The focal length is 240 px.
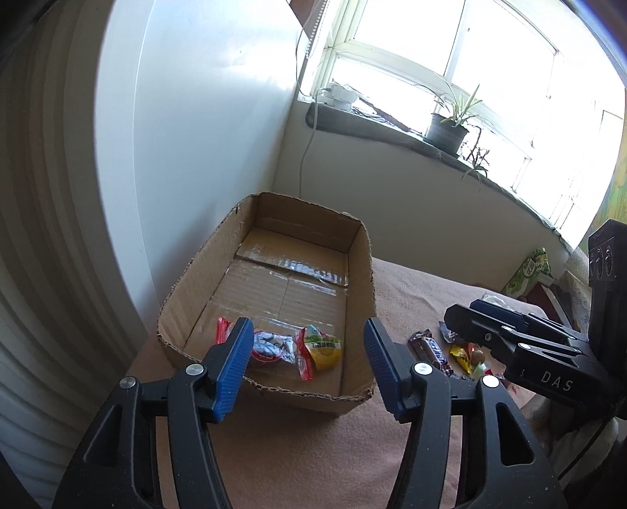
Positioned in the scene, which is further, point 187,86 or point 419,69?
point 419,69

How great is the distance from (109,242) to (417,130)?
150.3 cm

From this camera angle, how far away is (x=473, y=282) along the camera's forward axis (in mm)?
892

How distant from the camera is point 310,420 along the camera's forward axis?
17.2 centimetres

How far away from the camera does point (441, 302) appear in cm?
34.1

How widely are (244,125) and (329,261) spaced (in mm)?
244

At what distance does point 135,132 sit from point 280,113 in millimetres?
482

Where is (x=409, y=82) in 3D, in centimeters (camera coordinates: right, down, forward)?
(57.2, -101.2, 100.8)

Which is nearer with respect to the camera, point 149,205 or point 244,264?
point 149,205

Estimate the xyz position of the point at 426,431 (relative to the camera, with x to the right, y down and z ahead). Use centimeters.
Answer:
(3.0, 4.4, 4.5)

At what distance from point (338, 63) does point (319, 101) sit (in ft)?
2.333

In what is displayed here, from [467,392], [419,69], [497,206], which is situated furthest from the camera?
[419,69]

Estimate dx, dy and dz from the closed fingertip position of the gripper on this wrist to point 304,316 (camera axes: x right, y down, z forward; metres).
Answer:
(-0.005, 0.027, 0.125)

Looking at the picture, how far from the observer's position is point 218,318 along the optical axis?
0.656 ft

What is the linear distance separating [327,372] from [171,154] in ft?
0.793

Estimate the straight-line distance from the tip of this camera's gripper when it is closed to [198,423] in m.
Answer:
0.086

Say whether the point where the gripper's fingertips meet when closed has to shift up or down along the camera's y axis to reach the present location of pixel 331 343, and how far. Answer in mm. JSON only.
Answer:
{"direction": "down", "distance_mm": 43}

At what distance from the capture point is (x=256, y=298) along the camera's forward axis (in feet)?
0.847

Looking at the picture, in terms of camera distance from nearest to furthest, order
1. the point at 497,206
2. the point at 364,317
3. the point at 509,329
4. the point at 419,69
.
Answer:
the point at 509,329 → the point at 364,317 → the point at 497,206 → the point at 419,69

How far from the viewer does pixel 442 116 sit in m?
0.572

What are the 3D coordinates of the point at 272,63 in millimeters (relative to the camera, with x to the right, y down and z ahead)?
(-62, -333, 303)

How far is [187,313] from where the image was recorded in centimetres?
19.2

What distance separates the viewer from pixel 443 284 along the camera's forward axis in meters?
0.381

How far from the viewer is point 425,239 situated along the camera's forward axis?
78.9 cm

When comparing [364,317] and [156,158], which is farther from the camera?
[364,317]

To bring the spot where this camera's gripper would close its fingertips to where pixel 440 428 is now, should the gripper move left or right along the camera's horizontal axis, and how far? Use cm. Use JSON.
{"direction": "right", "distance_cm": 3.4}

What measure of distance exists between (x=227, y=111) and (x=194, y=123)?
81 millimetres
